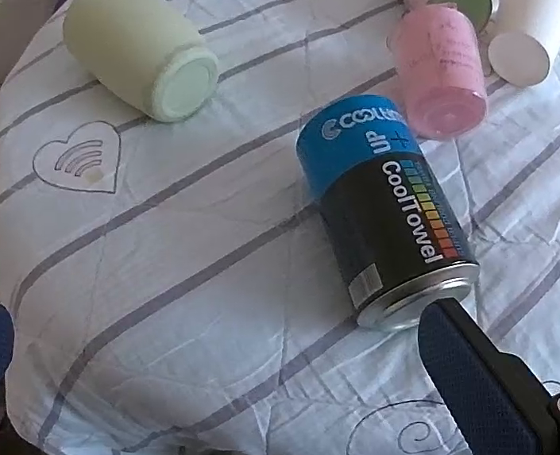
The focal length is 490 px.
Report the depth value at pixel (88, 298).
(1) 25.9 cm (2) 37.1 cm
1
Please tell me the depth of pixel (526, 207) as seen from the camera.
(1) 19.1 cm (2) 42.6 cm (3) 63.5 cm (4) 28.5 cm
4
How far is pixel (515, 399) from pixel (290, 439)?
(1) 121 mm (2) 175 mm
2
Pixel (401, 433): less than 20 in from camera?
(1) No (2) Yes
2
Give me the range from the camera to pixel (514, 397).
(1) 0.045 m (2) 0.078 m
2
